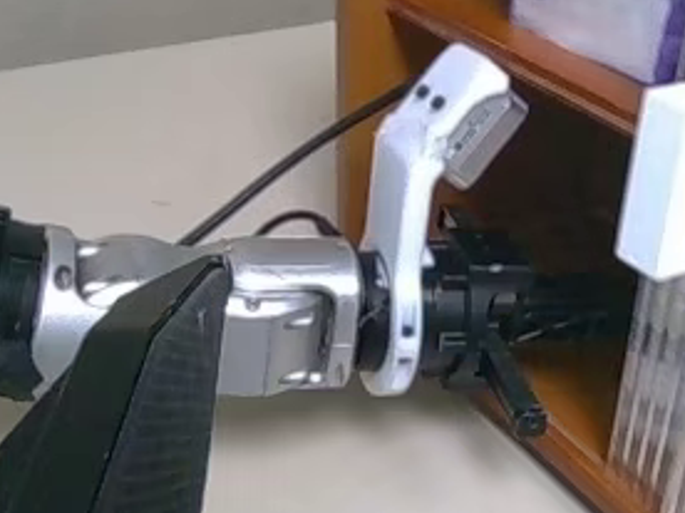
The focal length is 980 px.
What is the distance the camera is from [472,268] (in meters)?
0.365

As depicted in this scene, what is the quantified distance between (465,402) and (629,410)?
100mm

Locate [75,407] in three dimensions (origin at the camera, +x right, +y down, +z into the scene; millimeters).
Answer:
(-21, 12, 81)

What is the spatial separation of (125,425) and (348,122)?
1.185 ft

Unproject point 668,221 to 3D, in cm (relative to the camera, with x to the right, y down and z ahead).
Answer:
(9.4, -1.0, 27.4)

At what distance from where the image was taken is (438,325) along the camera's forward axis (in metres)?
0.356

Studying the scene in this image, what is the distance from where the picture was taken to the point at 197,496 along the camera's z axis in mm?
97

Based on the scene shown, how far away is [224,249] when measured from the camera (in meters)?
0.352

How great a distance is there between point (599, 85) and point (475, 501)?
0.168 meters

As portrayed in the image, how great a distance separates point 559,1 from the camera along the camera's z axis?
0.351 meters

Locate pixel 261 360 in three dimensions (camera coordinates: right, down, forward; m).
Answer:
(-0.027, 0.036, 0.342)

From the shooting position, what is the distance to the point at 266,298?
340 mm

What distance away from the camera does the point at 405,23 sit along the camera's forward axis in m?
0.422

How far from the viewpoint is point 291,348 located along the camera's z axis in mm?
345

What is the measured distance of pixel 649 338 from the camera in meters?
0.324

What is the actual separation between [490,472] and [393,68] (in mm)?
179
